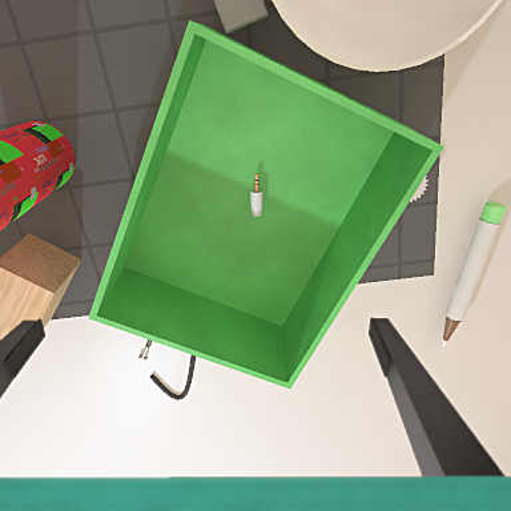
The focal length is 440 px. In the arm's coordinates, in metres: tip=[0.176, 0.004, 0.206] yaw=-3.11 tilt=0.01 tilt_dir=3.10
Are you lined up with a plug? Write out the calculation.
Plug: pixel (256, 197)
Going straight down, the gripper lands at: (234, 160)
Gap right in the image ≈ 0.017 m
Gap up in the image ≈ -0.028 m
Image right, in the arm's axes = (cos(yaw), sin(yaw)) = (cos(-3.11), sin(-3.11)) = (-1.000, -0.032)
Image up, in the arm's axes = (-sin(yaw), cos(yaw)) = (0.032, -1.000)
Move = gap right × image right + gap up × image up = 0.017 × (-1.000, -0.032) + (-0.028) × (0.032, -1.000) = (-0.018, 0.027) m
Goal = tip + move = (0.176, 0.004) + (-0.018, 0.027) = (0.158, 0.031) m
Distance to move = √((-0.018)² + 0.027²) = 0.032 m
Lined up (within 0.02 m)? 0.032 ≥ 0.02, so no
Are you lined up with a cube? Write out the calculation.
Cube: pixel (240, 13)
Going straight down, the gripper lands at: (234, 160)
Gap right in the image ≈ 0.008 m
Gap up in the image ≈ 0.102 m
Image right, in the arm's axes = (cos(yaw), sin(yaw)) = (cos(-3.11), sin(-3.11)) = (-1.000, -0.032)
Image up, in the arm's axes = (-sin(yaw), cos(yaw)) = (0.032, -1.000)
Move = gap right × image right + gap up × image up = 0.008 × (-1.000, -0.032) + 0.102 × (0.032, -1.000) = (-0.005, -0.102) m
Goal = tip + move = (0.176, 0.004) + (-0.005, -0.102) = (0.171, -0.098) m
Distance to move = √((-0.005)² + (-0.102)²) = 0.102 m
Lined up (within 0.02 m)? 0.102 ≥ 0.02, so no
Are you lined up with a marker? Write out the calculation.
Marker: pixel (473, 265)
Going straight down, the gripper lands at: (234, 160)
Gap right in the image ≈ 0.205 m
Gap up in the image ≈ -0.092 m
Image right, in the arm's axes = (cos(yaw), sin(yaw)) = (cos(-3.11), sin(-3.11)) = (-1.000, -0.032)
Image up, in the arm's axes = (-sin(yaw), cos(yaw)) = (0.032, -1.000)
Move = gap right × image right + gap up × image up = 0.205 × (-1.000, -0.032) + (-0.092) × (0.032, -1.000) = (-0.208, 0.085) m
Goal = tip + move = (0.176, 0.004) + (-0.208, 0.085) = (-0.032, 0.089) m
Distance to move = √((-0.208)² + 0.085²) = 0.225 m
Lined up (within 0.02 m)? 0.225 ≥ 0.02, so no
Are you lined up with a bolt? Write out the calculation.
Bolt: pixel (144, 353)
Going straight down, the gripper lands at: (234, 160)
Gap right in the image ≈ -0.095 m
Gap up in the image ≈ -0.190 m
Image right, in the arm's axes = (cos(yaw), sin(yaw)) = (cos(-3.11), sin(-3.11)) = (-1.000, -0.032)
Image up, in the arm's axes = (-sin(yaw), cos(yaw)) = (0.032, -1.000)
Move = gap right × image right + gap up × image up = -0.095 × (-1.000, -0.032) + (-0.190) × (0.032, -1.000) = (0.089, 0.193) m
Goal = tip + move = (0.176, 0.004) + (0.089, 0.193) = (0.265, 0.197) m
Distance to move = √(0.089² + 0.193²) = 0.213 m
Lined up (within 0.02 m)? 0.213 ≥ 0.02, so no
